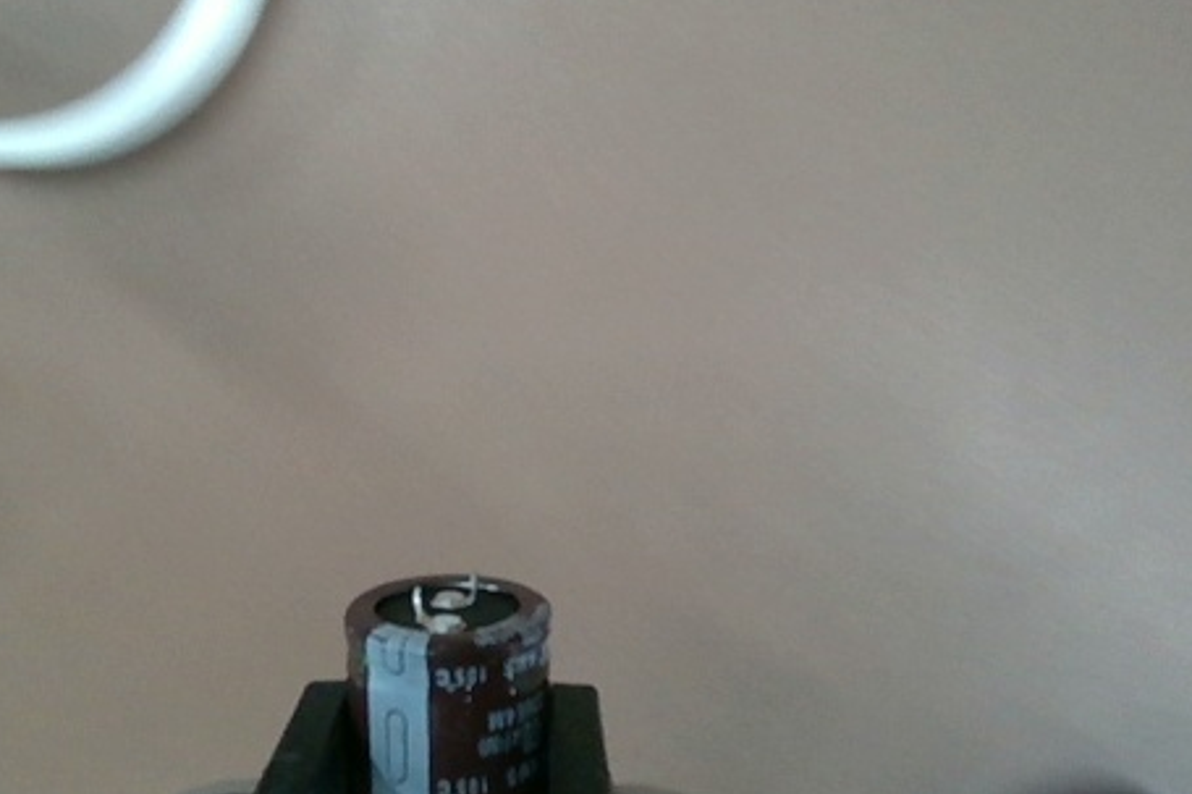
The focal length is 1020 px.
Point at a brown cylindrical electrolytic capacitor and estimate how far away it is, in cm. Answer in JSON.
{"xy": [449, 756], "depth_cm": 13.7}
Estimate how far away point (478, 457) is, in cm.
32.2
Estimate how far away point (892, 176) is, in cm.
29.3
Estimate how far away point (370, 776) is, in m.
0.143
